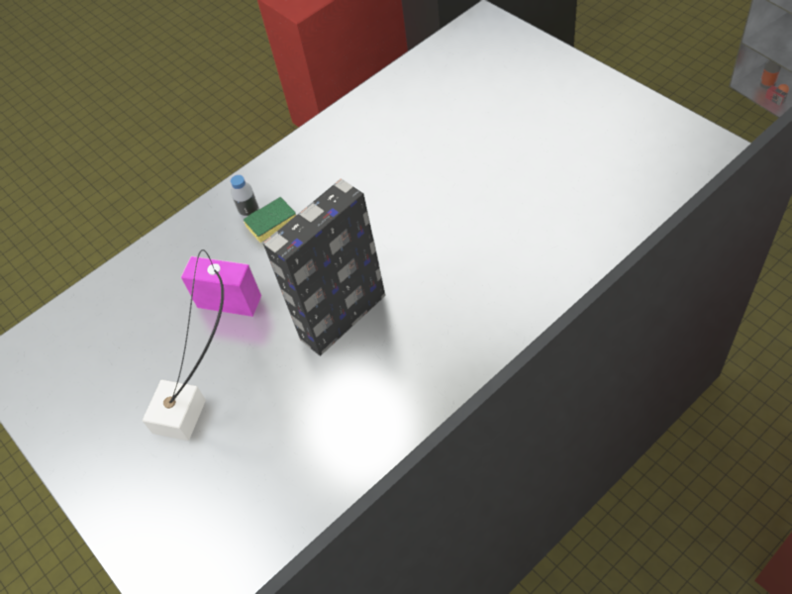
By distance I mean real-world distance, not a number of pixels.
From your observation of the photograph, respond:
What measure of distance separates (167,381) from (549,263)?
0.780 m

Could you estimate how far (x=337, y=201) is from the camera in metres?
1.455

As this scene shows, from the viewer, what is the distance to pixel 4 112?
3.571 metres

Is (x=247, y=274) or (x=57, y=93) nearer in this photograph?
(x=247, y=274)

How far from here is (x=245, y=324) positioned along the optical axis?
1709 millimetres

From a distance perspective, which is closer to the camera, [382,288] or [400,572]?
[400,572]

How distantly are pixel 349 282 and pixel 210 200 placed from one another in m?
0.512

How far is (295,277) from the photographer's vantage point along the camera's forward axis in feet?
4.729

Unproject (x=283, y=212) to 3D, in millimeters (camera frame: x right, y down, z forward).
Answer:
(-243, -183, 1838)

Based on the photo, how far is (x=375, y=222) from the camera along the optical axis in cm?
182.5

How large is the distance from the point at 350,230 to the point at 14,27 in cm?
316.2

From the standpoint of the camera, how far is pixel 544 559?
2.249 m

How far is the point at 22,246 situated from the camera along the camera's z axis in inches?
122.73

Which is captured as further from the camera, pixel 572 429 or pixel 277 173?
pixel 277 173

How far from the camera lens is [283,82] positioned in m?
3.145

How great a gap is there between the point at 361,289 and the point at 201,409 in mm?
378

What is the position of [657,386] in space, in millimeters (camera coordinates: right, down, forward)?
(625, 214, 2024)
